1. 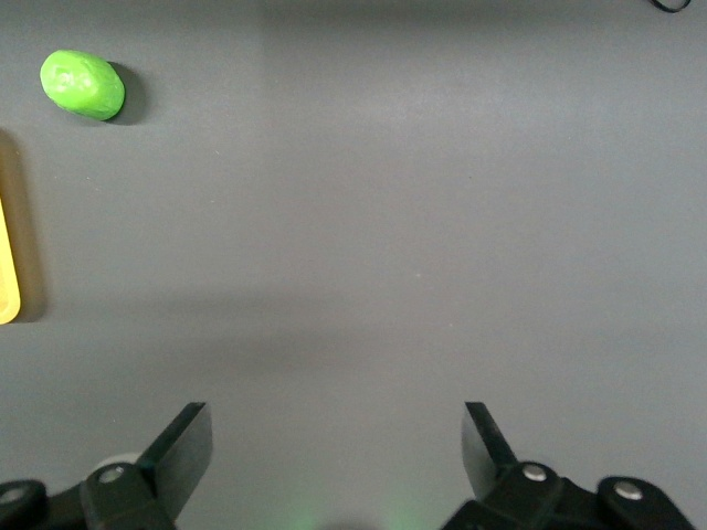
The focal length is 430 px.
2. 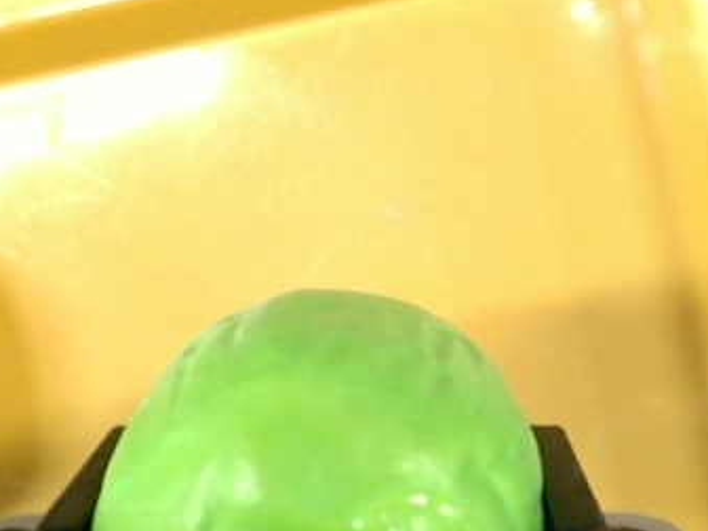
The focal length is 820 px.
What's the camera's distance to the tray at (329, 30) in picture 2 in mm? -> 262 millimetres
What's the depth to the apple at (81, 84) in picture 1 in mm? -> 467 millimetres
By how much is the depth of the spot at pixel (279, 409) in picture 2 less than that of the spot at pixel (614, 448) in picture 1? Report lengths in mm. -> 531 millimetres
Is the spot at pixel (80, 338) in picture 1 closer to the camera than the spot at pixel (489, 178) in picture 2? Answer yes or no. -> no
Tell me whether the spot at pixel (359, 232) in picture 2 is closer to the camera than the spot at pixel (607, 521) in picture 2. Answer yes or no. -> no
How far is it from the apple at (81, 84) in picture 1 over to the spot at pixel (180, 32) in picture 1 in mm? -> 132 millimetres
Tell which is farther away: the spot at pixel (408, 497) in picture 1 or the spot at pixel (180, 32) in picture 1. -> the spot at pixel (408, 497) in picture 1
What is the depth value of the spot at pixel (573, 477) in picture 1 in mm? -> 658 millimetres
